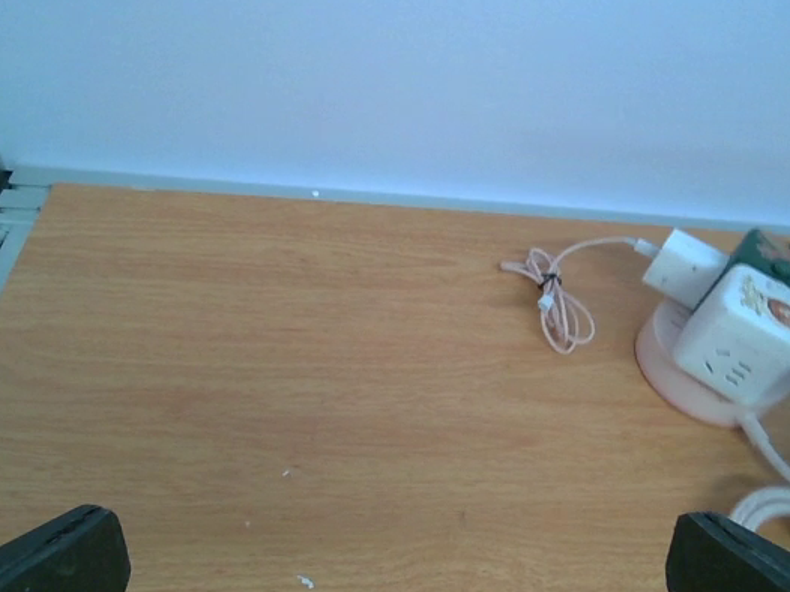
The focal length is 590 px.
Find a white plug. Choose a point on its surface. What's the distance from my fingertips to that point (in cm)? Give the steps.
Where the fingertips would meet: pixel (398, 543), depth ≈ 9.5 cm
White plug: pixel (754, 325), depth ≈ 33.3 cm
Ahead = object depth − fingertip depth = 33.3 − 9.5 = 23.8 cm
Right of the fingertips ≈ 20.5 cm
Down from the fingertips ≈ -3.9 cm
Straight-line distance = √(ahead² + right² + down²) = √(23.8² + 20.5² + (-3.9)²) = 31.7 cm
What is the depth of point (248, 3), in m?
0.393
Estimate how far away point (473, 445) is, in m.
0.357
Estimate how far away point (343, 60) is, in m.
0.430
